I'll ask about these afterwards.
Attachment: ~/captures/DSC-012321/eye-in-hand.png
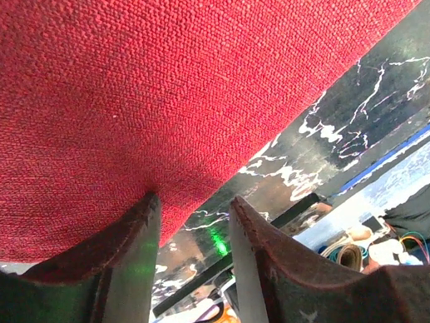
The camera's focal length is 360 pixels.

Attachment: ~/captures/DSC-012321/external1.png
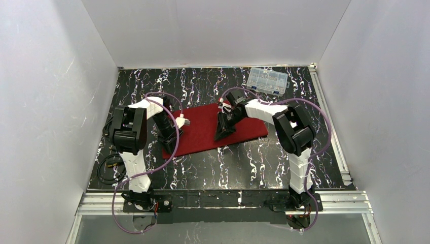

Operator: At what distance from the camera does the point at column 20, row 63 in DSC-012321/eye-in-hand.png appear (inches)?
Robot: 2.8 inches
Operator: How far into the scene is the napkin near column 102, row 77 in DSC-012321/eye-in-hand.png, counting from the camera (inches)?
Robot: 3.3 inches
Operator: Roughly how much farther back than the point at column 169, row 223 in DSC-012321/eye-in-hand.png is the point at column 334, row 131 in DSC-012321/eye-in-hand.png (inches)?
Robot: 1.2 inches
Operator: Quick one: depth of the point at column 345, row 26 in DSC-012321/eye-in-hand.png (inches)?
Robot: 4.4 inches
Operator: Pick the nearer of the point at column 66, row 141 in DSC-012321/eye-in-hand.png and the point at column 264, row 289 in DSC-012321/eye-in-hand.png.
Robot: the point at column 264, row 289 in DSC-012321/eye-in-hand.png
